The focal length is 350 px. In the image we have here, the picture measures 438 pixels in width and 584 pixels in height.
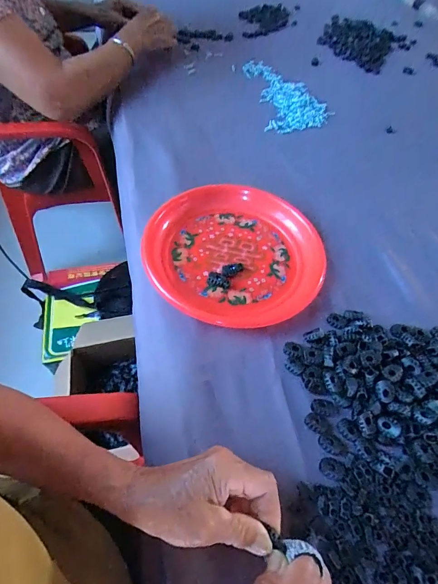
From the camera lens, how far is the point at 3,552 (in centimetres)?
21.0

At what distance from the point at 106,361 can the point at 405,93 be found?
90.3cm

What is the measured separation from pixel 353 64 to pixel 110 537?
0.949 metres

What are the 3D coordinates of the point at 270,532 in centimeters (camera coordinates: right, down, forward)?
(3.8, 18.1, 26.2)

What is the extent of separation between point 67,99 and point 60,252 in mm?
767

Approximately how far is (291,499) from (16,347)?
981mm

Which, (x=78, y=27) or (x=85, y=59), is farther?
(x=78, y=27)

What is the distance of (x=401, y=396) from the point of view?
1.123 feet

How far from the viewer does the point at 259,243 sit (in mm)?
475

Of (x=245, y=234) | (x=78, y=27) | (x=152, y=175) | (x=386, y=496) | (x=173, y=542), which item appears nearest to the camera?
(x=173, y=542)

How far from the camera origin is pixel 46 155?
2.556 feet

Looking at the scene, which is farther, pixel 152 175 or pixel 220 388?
pixel 152 175

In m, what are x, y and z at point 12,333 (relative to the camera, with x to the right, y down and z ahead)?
(-0.609, 0.121, 1.027)

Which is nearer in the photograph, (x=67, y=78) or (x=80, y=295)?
(x=67, y=78)

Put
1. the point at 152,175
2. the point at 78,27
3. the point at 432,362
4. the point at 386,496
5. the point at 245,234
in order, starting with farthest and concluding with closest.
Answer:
the point at 78,27 > the point at 152,175 > the point at 245,234 > the point at 432,362 > the point at 386,496

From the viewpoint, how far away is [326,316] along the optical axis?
0.416 meters

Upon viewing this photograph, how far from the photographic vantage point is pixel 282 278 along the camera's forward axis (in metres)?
0.447

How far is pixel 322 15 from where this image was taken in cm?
85.4

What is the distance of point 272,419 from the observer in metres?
0.348

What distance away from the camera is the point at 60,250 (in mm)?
1350

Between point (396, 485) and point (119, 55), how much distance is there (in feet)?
2.529

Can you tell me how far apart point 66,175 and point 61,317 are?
1.157 ft

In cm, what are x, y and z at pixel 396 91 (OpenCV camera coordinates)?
(39.2, -44.2, 76.9)
